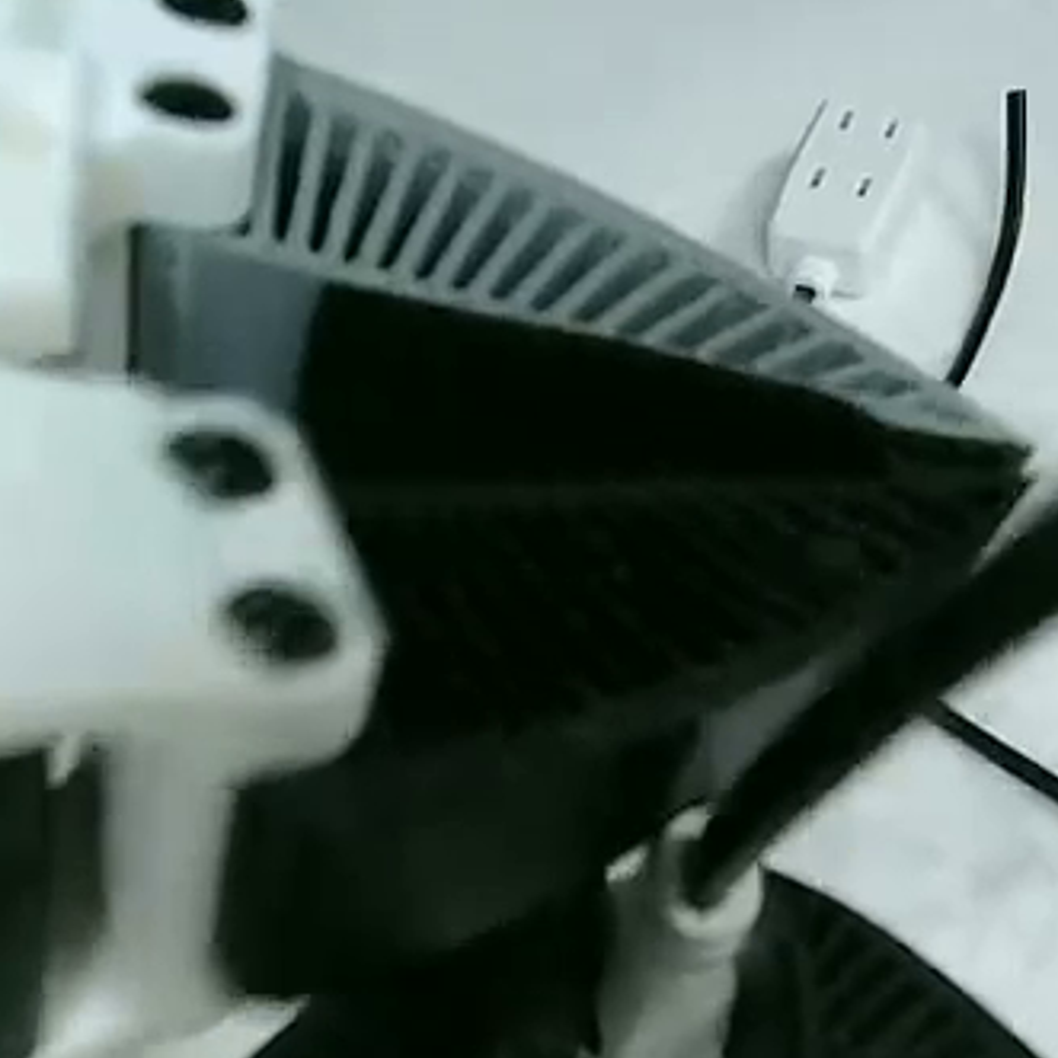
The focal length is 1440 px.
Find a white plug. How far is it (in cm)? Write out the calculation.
Pixel: (845, 206)
Edge pixels: (788, 180), (904, 226)
Size in the image = √((904 - 788)² + (226 - 180)²) = 125 px
Physical size ≈ 3.2 cm
Distance = focal length × physical size / size in the image = 1440 × 3.2 / 125 = 36.9 cm
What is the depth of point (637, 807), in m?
0.102
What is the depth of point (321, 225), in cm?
11.1
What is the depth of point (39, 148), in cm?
8.9
